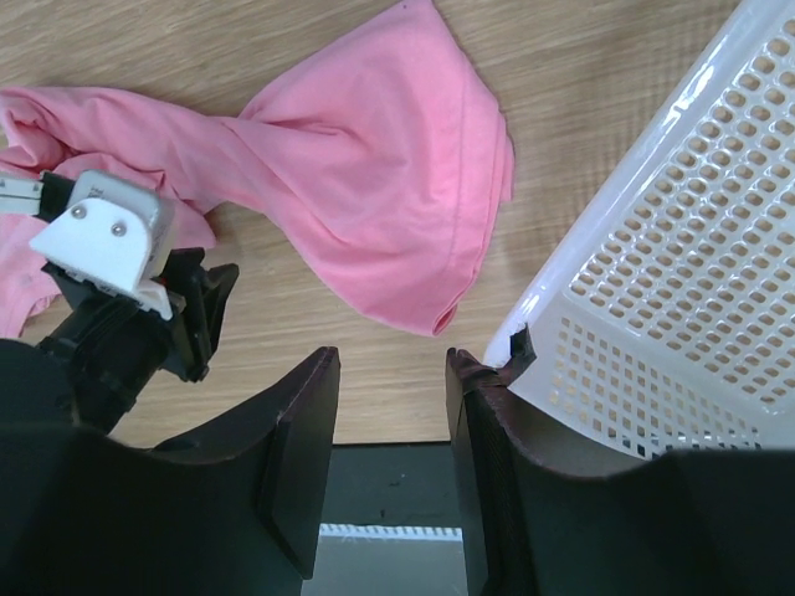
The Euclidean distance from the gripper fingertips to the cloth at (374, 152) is 22.0 cm.
